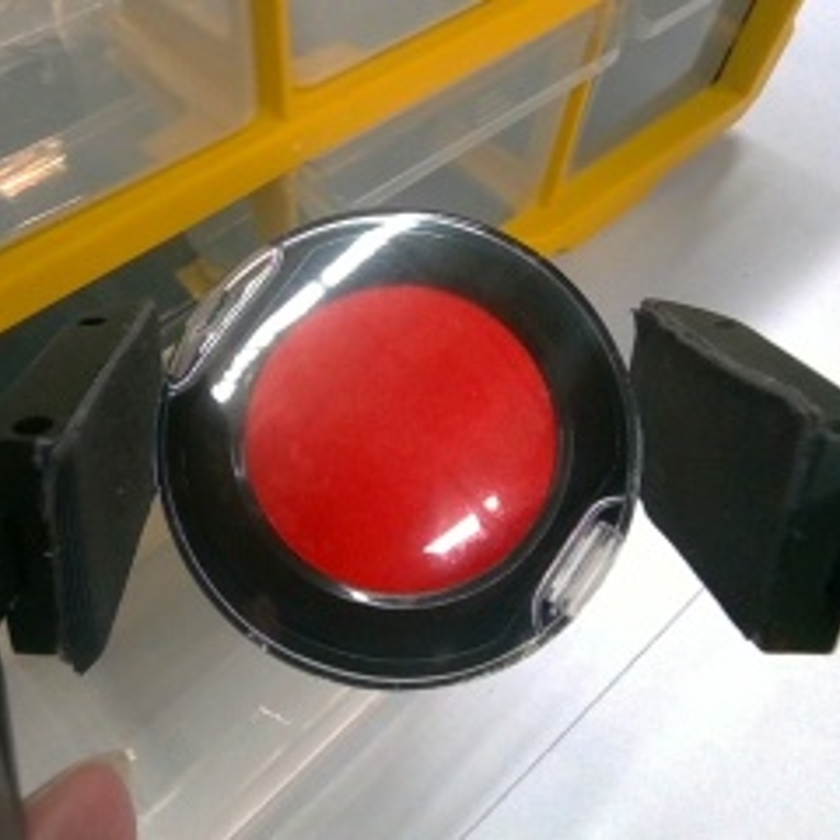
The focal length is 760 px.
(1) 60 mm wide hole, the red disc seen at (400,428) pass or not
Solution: Yes
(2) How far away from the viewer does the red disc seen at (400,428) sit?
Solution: 9.2 cm
